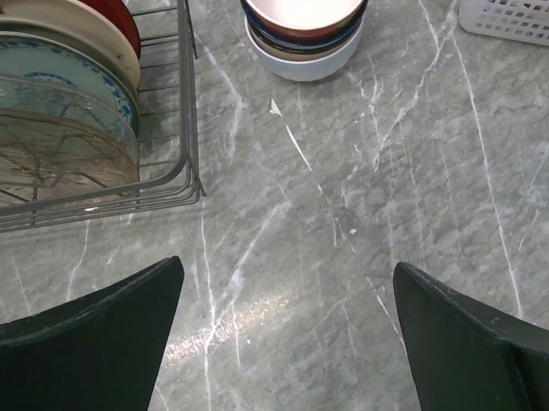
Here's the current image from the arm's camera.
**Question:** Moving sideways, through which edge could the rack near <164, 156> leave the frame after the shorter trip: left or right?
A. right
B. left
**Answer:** B

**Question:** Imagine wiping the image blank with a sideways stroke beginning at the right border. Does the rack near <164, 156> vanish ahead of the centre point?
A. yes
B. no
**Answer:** B

